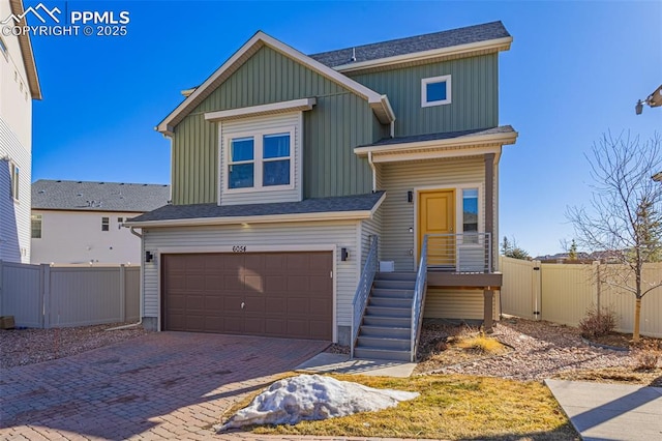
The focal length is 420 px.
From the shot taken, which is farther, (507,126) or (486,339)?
(507,126)

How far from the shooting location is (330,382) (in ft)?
18.4

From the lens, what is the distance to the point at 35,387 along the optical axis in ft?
21.9

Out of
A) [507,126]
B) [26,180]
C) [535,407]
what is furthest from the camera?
[26,180]

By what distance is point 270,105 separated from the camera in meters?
11.3

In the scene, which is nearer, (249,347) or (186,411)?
(186,411)

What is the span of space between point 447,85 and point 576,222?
5.18 m

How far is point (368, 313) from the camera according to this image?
9.28 meters

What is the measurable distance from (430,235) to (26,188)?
55.2 ft

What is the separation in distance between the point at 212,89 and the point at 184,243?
462 centimetres

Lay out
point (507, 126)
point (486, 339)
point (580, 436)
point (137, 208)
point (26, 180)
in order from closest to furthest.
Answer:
1. point (580, 436)
2. point (486, 339)
3. point (507, 126)
4. point (26, 180)
5. point (137, 208)

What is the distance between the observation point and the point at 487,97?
11664 mm

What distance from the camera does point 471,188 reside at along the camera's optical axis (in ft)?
37.1

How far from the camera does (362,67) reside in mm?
12969

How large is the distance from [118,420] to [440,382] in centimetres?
451

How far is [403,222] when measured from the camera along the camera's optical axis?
11.8 meters

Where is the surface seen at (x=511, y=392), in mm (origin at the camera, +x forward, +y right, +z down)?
(5984, 2569, 2451)

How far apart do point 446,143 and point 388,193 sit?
7.89 feet

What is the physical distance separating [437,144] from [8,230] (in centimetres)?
1463

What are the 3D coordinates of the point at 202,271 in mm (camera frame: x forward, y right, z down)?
(11469, -3513, 1397)

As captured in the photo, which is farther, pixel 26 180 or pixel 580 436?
pixel 26 180

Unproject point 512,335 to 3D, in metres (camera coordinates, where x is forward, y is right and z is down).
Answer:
(10.08, 4.35, 2.76)

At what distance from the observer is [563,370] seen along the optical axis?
288 inches
